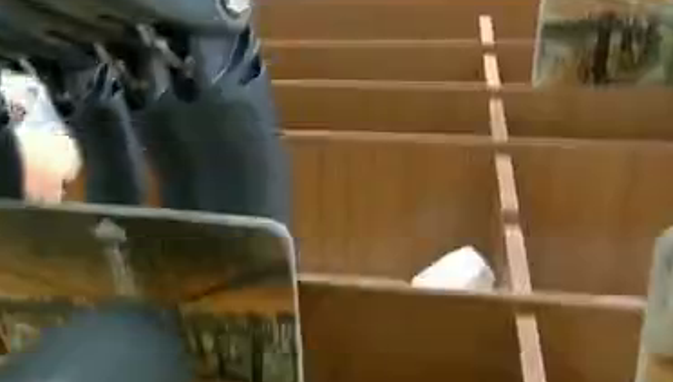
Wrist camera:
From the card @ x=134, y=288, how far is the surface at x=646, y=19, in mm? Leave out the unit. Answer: 134
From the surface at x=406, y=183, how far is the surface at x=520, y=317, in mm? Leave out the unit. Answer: 51
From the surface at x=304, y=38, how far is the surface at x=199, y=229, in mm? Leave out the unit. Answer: 150
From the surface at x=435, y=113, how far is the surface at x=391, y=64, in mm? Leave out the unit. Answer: 26
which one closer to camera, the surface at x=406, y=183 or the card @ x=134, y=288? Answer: card @ x=134, y=288
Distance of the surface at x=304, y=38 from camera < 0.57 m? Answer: yes
